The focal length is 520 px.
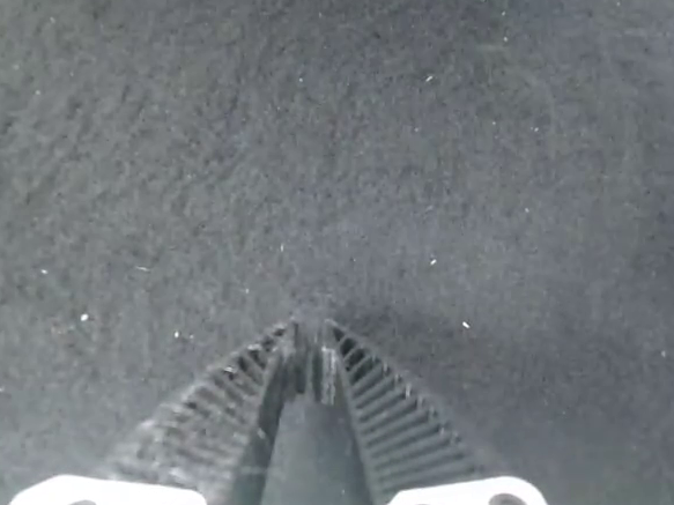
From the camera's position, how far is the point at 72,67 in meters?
0.148

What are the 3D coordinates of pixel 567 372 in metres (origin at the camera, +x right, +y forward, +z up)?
(0.062, 0.141, -0.032)

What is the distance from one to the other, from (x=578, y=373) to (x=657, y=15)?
0.104 meters

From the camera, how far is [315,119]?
0.483 feet

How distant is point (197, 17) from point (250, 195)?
0.053 metres

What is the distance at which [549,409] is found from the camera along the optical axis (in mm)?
140

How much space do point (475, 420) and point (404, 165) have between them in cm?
7.1

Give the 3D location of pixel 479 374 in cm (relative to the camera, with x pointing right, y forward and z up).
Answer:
(3.8, 14.1, -3.3)

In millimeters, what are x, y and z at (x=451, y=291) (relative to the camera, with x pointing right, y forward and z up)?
(31, 143, -11)

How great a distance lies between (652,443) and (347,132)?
11.7 centimetres

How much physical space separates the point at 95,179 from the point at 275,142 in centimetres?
5.1

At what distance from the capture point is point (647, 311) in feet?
0.466

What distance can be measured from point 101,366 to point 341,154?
87 millimetres

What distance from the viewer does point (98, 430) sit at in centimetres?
14.0

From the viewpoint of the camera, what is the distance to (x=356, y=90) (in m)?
0.148

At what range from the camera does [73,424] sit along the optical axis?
140 mm

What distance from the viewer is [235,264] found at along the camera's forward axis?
0.144 metres

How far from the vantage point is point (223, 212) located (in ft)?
0.475
